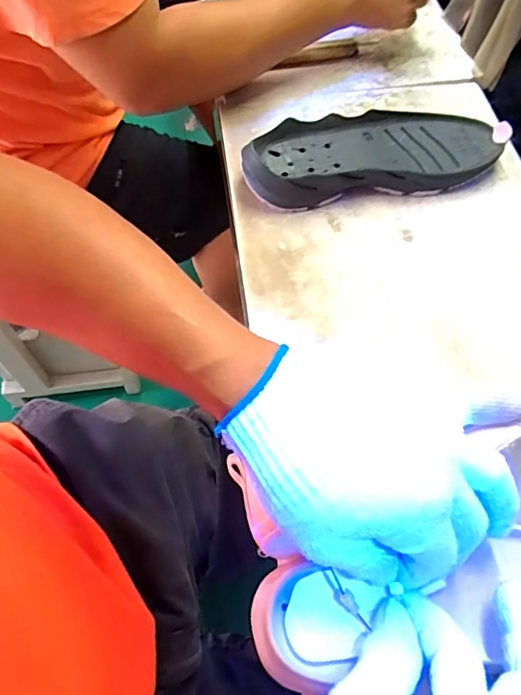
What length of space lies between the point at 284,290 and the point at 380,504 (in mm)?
239

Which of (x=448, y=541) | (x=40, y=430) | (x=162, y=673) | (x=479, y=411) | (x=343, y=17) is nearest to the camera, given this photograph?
(x=448, y=541)

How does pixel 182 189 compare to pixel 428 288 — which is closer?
pixel 428 288

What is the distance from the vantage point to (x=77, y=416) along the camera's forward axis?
490 millimetres

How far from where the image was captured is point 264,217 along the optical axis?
1.578 ft

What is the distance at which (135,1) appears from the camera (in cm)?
43.8

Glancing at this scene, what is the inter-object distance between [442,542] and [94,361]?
92.4cm

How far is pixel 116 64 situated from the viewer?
1.538 feet

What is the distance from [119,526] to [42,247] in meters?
0.277

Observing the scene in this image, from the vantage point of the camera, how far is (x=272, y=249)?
1.514 feet

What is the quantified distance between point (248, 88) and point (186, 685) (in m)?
0.597

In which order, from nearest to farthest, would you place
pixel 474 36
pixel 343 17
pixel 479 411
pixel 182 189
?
pixel 479 411 < pixel 343 17 < pixel 474 36 < pixel 182 189

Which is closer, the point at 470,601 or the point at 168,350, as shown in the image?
the point at 168,350

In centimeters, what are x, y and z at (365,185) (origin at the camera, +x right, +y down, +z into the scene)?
(10.1, -15.6, 48.7)

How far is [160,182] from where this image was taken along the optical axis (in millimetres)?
752

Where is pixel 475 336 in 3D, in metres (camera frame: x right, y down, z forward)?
(0.179, -0.009, 0.422)

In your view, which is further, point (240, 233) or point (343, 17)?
point (343, 17)

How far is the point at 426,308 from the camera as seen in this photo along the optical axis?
0.438 metres

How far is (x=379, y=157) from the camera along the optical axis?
1.618ft

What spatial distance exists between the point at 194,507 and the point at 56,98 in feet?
1.652

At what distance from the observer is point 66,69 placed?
0.582 m

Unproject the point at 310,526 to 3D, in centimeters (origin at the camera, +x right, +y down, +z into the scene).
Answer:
(2.4, 8.8, 24.9)

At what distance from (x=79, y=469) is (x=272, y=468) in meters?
0.278
